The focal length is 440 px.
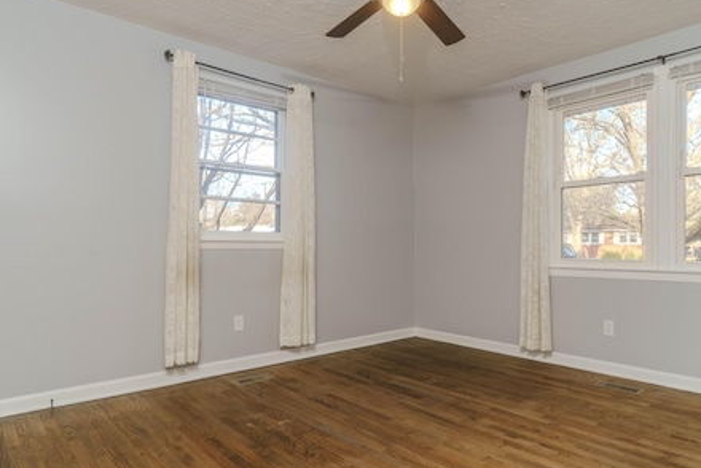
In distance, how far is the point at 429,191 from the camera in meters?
5.00

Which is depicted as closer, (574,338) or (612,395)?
(612,395)

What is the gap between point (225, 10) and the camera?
3159 mm

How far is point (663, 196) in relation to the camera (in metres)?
3.21

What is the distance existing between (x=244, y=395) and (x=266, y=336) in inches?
33.2

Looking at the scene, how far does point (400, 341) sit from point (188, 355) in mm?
2269

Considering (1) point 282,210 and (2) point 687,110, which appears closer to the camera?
(2) point 687,110

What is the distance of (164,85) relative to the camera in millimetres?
3507

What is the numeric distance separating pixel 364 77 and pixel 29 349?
3386 mm

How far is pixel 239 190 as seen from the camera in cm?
392

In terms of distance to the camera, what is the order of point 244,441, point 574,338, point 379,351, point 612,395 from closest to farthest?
point 244,441, point 612,395, point 574,338, point 379,351

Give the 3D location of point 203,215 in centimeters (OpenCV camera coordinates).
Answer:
(-119, -14, 372)

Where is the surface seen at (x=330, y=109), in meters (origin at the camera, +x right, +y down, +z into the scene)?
(-0.18, -1.23, 4.46)

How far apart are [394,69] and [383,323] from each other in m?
2.61

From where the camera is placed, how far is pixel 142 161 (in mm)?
3394

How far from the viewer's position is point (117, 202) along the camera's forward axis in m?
3.28

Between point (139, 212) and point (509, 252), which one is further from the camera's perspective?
point (509, 252)

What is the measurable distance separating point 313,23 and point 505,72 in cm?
188

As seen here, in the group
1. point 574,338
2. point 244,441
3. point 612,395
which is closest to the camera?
point 244,441

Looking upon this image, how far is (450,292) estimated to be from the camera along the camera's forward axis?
4.73 meters

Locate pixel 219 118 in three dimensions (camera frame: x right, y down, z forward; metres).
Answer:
(-1.08, -0.96, 3.82)

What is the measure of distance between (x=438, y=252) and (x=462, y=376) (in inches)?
66.5

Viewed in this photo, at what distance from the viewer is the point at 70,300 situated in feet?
10.1
